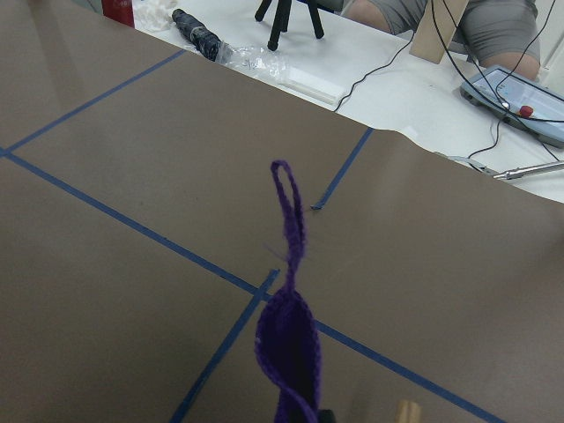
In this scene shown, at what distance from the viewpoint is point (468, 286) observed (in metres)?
0.51

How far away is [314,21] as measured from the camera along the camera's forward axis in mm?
1146

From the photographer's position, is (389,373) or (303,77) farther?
(303,77)

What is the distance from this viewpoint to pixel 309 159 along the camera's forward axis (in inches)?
25.23

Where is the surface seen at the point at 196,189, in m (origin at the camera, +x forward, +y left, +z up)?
(0.560, 0.117, 0.033)

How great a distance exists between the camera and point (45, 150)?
57.1 cm

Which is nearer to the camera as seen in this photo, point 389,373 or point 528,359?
point 389,373

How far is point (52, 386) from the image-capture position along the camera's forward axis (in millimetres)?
370

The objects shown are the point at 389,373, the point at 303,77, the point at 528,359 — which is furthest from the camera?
the point at 303,77

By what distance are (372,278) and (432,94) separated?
726 mm

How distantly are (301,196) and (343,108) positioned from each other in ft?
1.44

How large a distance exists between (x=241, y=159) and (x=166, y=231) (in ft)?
0.56

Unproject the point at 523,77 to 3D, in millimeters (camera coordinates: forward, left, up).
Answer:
(1122, -661, 374)

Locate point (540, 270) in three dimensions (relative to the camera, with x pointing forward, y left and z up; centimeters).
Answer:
(55.1, -34.8, -7.6)

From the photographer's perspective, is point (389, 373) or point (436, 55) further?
point (436, 55)

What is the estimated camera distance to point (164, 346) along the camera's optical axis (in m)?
0.41

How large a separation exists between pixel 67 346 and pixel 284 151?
39.8cm

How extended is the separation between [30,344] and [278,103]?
0.53 m

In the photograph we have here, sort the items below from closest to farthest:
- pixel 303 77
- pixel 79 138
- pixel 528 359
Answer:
pixel 528 359 → pixel 79 138 → pixel 303 77

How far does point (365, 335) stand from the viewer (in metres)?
0.45

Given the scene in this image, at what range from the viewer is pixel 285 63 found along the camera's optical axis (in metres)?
1.04

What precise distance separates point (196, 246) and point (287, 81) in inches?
24.12

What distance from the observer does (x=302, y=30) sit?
119.4cm
